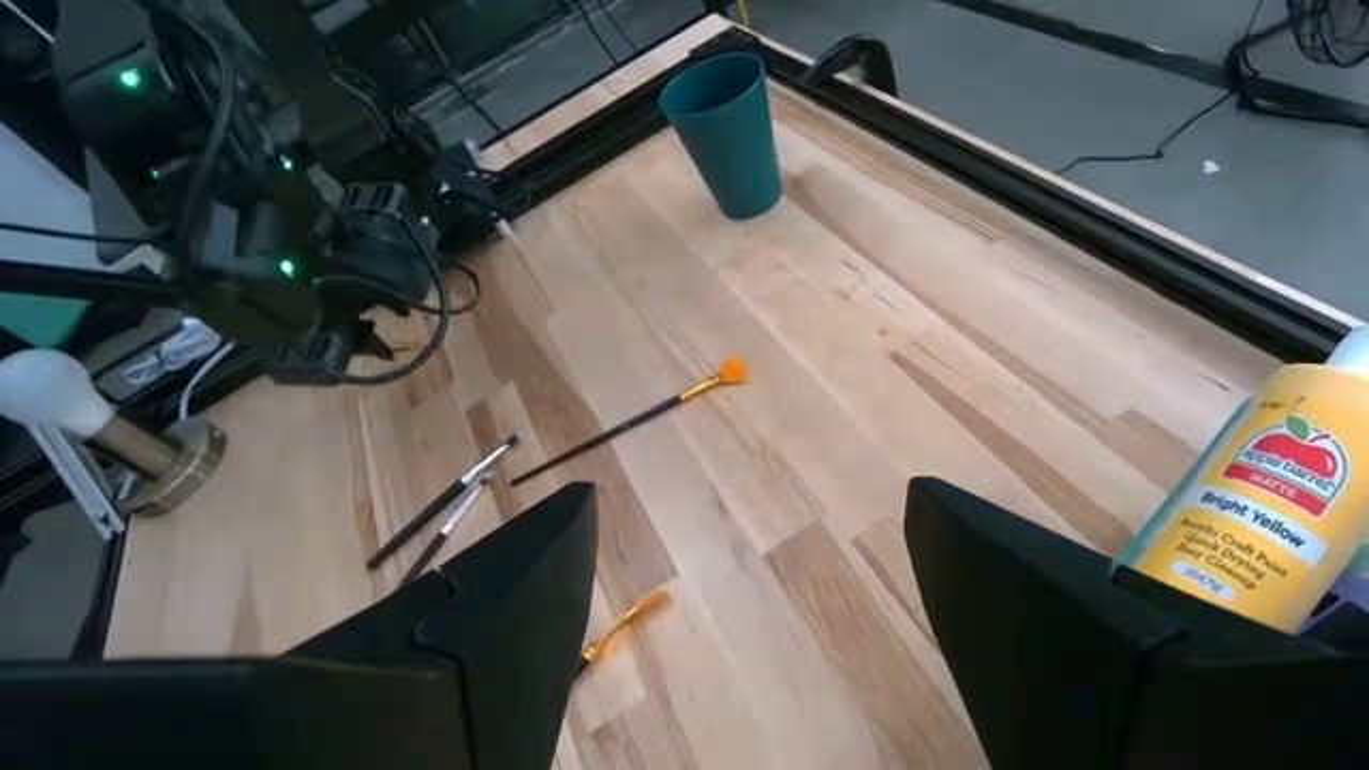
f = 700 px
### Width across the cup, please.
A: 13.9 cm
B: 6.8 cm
B

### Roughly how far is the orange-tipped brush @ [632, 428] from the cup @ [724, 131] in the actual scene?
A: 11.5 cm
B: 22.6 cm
B

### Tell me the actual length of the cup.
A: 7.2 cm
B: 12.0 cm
B

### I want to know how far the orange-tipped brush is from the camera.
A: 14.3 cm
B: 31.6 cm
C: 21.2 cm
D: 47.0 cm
D

